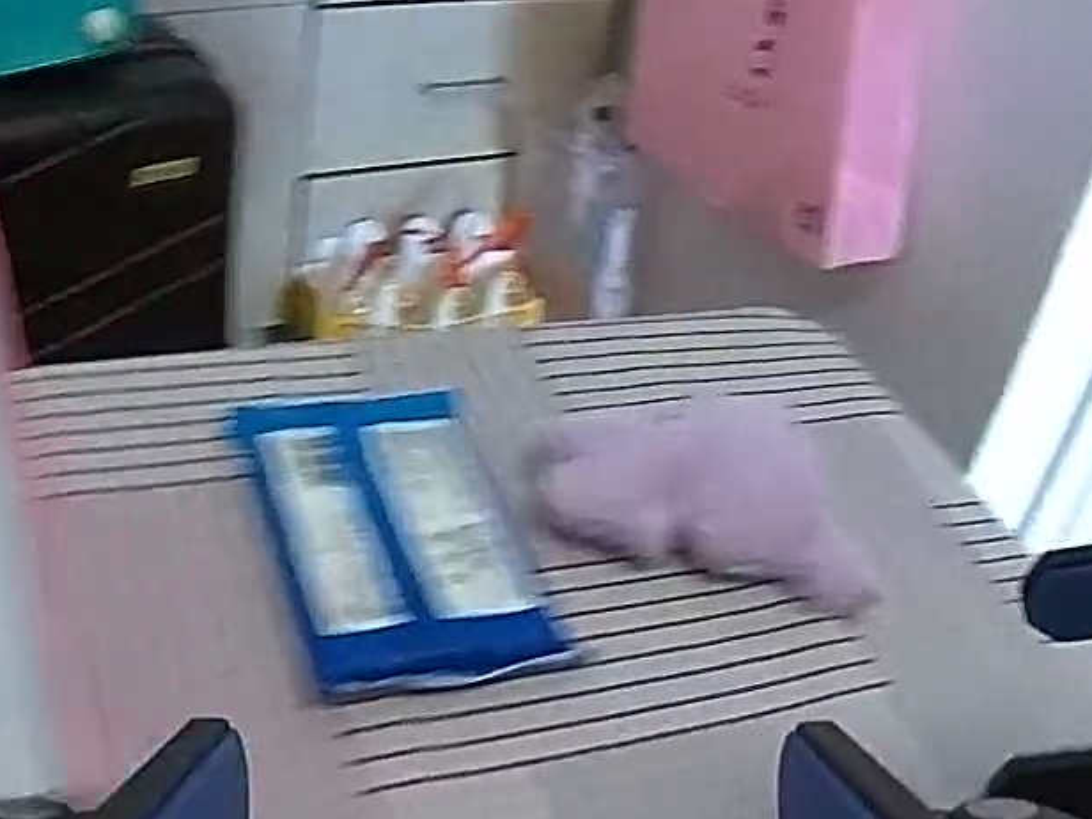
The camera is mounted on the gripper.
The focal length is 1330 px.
<question>Measured horizontally, which side edge of the photo is a longer distance from the purple plush: right or left?</question>
<answer>left</answer>
<question>Would a small pan to the left move the black suitcase at (114, 158) closer to the edge of the picture?</question>
<answer>no</answer>
